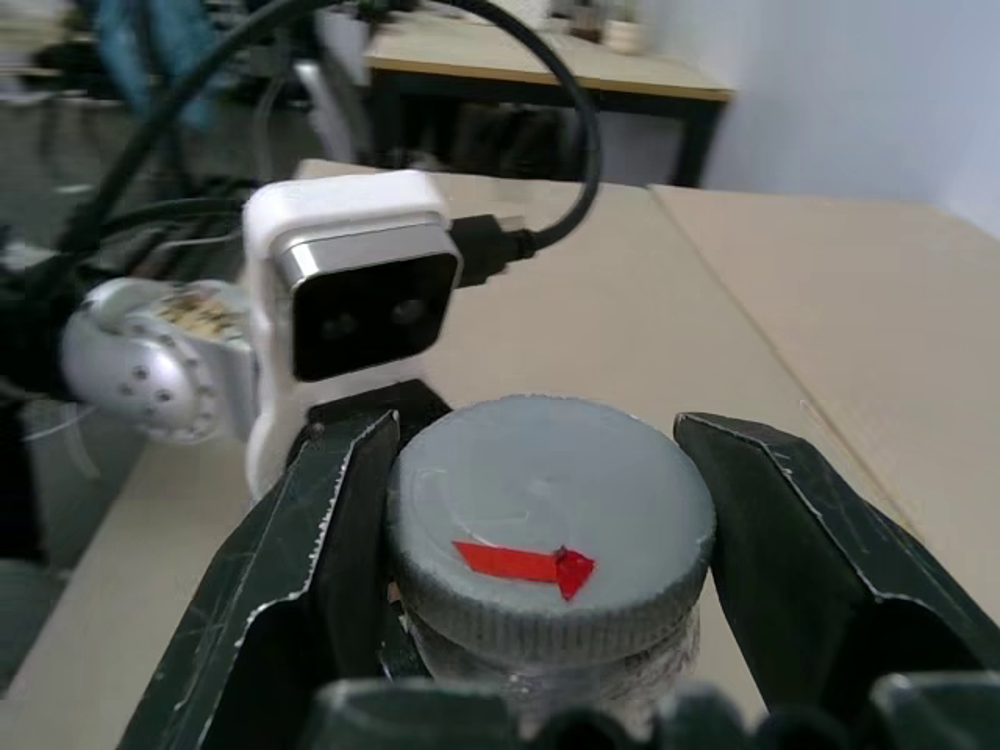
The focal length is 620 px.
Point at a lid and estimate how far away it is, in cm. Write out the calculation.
Position in the image: (547, 475)
Edges: (389, 526), (712, 534)
Apparent span = sqrt((712 - 389)**2 + (534 - 526)**2) = 323 px
Real span ~ 4.2 cm
Distance from the camera = focal length * real span / apparent span = 620 * 4.2 / 323 = 8.1 cm
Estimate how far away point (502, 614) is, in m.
0.070
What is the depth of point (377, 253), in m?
0.136
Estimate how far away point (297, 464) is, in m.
0.075
